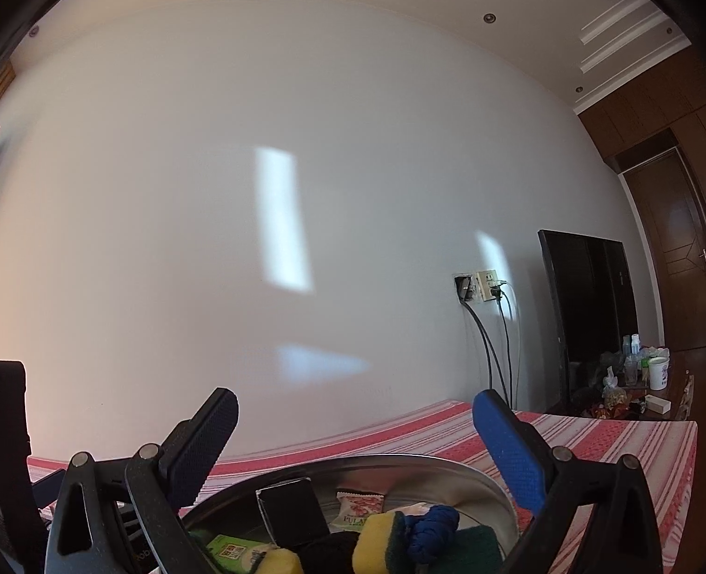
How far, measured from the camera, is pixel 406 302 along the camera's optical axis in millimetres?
676

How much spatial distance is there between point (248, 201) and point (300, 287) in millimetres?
234

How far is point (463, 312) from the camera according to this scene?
725mm

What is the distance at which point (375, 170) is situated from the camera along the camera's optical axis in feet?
2.420

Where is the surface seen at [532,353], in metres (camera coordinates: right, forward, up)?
(0.585, 0.786, -0.207)

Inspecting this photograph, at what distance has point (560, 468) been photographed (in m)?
0.049

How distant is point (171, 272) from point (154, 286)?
0.049 metres

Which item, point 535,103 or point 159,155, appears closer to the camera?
point 159,155

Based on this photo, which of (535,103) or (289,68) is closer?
(289,68)

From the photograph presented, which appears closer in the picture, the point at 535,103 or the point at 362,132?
the point at 362,132

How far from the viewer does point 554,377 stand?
31.72 inches

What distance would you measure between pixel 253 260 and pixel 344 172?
0.330 meters

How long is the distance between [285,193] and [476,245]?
1.820 ft

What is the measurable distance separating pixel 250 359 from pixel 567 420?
1.922 ft

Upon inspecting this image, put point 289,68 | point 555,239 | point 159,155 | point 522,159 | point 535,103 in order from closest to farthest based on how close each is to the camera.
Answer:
point 159,155 < point 555,239 < point 289,68 < point 522,159 < point 535,103

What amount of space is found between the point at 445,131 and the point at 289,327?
0.841 m

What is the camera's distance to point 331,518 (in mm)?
219

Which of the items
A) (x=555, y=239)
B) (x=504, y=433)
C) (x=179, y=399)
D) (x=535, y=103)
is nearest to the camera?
(x=504, y=433)

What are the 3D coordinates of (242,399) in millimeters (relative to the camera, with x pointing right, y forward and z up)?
(-222, 513, -222)

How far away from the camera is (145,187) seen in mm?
533

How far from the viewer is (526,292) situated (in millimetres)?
831

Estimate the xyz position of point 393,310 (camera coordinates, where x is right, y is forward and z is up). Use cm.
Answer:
(9.3, 66.0, -5.5)

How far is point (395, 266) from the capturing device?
687 mm
